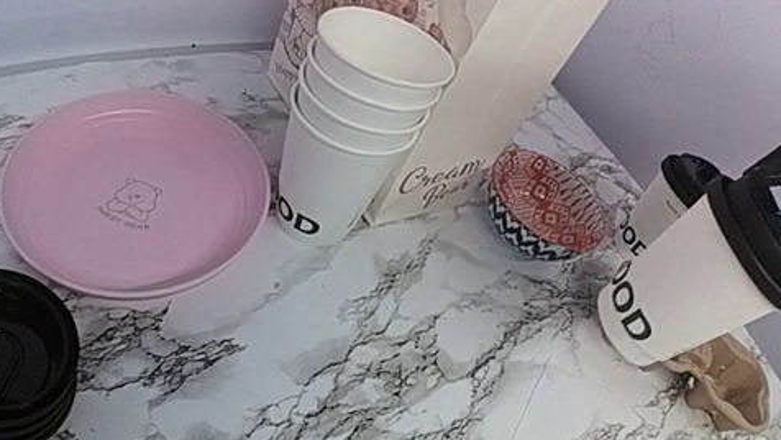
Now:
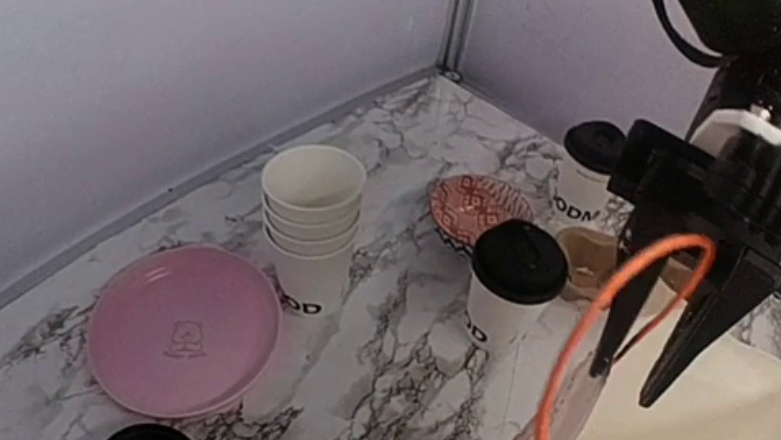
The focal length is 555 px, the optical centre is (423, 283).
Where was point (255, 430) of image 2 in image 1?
[169, 350]
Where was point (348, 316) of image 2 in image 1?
[347, 256]
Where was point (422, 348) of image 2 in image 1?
[425, 332]
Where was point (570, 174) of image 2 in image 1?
[653, 205]
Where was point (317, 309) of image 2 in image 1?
[313, 229]
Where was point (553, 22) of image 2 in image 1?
[672, 51]
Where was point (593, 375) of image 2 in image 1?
moved
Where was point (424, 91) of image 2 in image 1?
hidden
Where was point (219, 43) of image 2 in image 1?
out of view
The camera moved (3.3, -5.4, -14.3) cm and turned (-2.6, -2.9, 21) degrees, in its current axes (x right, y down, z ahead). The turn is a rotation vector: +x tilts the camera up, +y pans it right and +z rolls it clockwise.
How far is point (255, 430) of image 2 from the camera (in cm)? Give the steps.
Match in image 1: (169, 350)
Lens distortion: too large to triangulate
Depth by eye ≈ 47.1 cm
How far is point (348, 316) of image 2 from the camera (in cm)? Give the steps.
Match in image 1: (347, 256)
Lens distortion: small
Corrected for the turn = (347, 256) rotated by (2.6, 2.9, -21) degrees = (366, 255)
Parallax in y = 255 - 316 = -61 px
Pixels from centre = 255 - 283 = -28 px
Depth = (focal length · move down - pixels from centre · move ahead) / parallax = (555 · (-5.4) - (-28) · (-14.3)) / (-61) = (-2997 - 400.4) / (-61) = -3397.4 / (-61) = 55.7 cm
